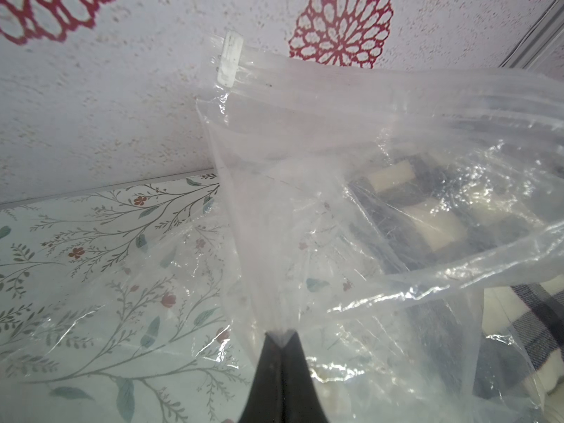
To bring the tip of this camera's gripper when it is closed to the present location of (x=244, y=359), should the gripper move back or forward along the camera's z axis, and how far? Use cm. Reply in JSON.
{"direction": "forward", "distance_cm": 16.1}

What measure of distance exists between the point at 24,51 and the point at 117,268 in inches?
8.51

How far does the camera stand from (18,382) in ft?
0.744

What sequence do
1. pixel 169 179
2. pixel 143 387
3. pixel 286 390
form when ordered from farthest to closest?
1. pixel 169 179
2. pixel 143 387
3. pixel 286 390

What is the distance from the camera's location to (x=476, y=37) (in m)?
0.421

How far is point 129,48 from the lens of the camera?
0.252 m

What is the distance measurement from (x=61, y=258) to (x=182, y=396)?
8.14 inches

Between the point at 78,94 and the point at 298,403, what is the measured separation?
34.9cm

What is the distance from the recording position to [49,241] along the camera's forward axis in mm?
298

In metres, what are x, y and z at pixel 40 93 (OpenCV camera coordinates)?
(-0.250, -0.115, 0.253)

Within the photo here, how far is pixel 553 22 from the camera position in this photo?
431mm

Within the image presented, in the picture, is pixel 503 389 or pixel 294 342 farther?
pixel 503 389

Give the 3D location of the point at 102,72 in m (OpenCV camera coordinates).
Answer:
(-0.192, -0.140, 0.260)

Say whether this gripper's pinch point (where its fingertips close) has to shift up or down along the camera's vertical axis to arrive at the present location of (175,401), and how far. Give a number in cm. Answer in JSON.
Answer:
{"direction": "down", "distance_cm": 12.1}

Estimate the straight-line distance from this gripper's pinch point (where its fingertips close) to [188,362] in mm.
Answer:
208

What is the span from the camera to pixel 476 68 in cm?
48.5

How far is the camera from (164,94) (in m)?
0.301

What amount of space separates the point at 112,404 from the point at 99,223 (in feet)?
0.642

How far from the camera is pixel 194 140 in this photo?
14.43 inches

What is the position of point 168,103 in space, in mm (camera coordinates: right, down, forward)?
(-146, -131, 312)

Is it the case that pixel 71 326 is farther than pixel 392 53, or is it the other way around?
pixel 392 53

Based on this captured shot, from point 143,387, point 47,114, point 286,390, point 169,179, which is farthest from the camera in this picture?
point 169,179

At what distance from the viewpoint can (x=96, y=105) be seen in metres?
0.282

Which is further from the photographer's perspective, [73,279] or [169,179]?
[169,179]

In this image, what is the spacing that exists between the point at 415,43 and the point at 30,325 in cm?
62.1

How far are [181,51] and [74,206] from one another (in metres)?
0.237

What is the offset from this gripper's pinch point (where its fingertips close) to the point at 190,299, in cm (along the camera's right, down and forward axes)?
(-11.0, 4.6, 18.7)
